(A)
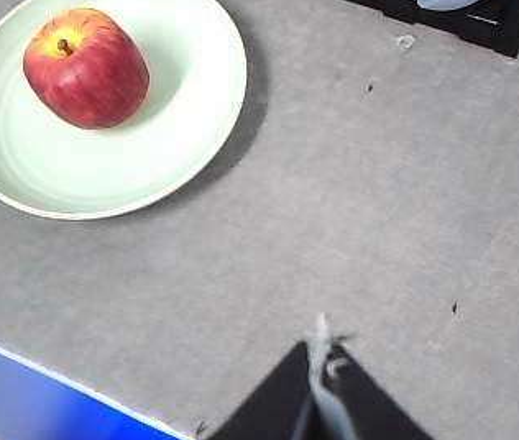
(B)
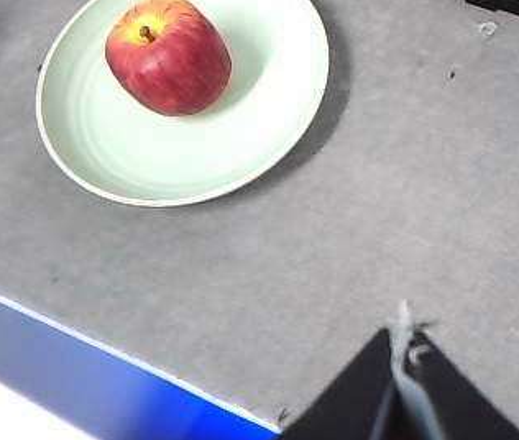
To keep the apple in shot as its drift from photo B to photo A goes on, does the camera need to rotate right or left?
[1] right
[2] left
2
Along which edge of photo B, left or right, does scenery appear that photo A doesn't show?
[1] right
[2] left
2
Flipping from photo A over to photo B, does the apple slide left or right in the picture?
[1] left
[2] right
2
